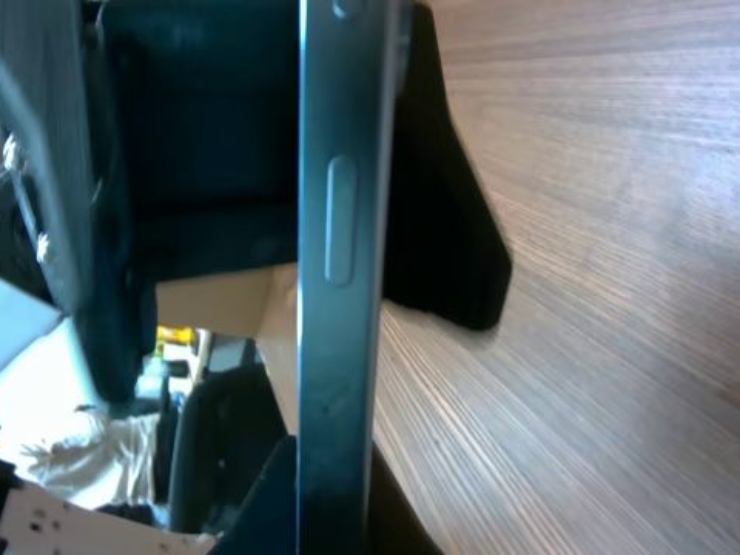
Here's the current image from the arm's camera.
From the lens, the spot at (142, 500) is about 168 cm away.
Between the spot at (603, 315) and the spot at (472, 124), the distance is 21 cm.
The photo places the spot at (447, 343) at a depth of 43 cm.
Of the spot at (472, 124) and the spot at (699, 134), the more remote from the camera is the spot at (472, 124).
